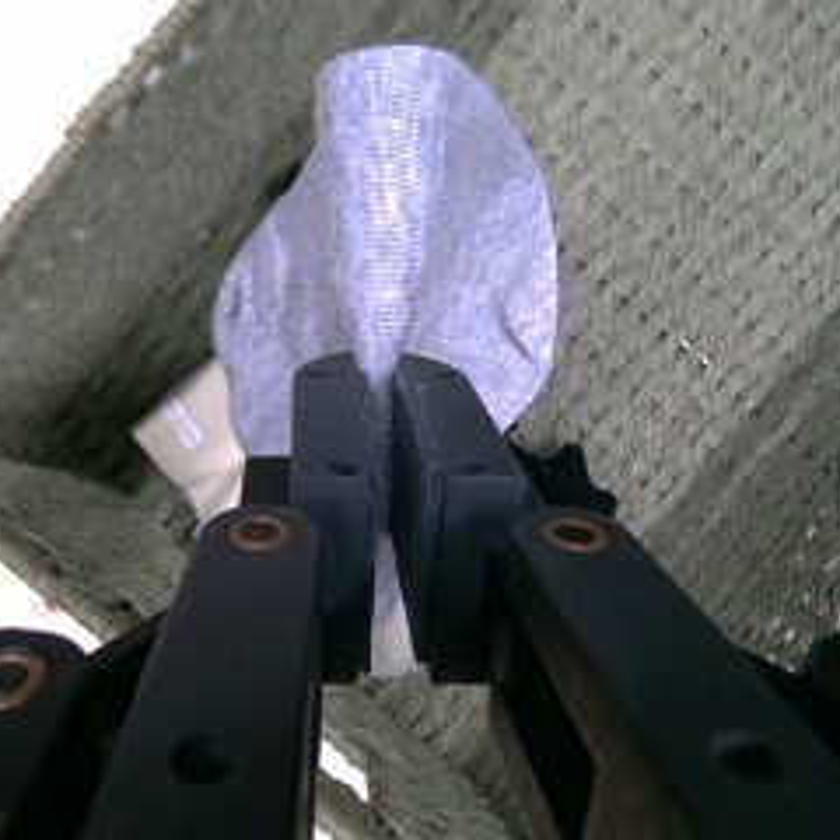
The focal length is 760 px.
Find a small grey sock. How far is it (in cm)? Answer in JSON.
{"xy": [397, 257], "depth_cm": 11.9}
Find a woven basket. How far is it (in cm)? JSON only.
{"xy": [803, 155], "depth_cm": 29.1}
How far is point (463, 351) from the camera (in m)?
0.16
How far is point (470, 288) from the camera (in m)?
0.15
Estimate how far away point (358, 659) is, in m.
0.09
